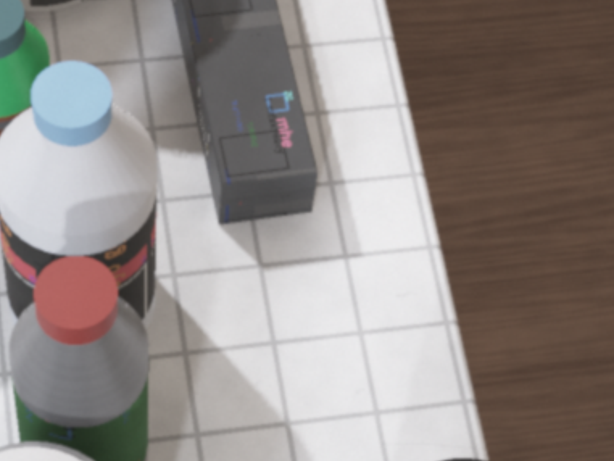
> Estimate the distance between the camera and the box seen at (x=232, y=37). (in meters)
0.919
> Could you work out the distance between the bottle seen at (x=82, y=369) and the box seen at (x=232, y=37) (meters)?
0.236
> please estimate depth for the bottle seen at (x=82, y=369)
(in meters)
0.736
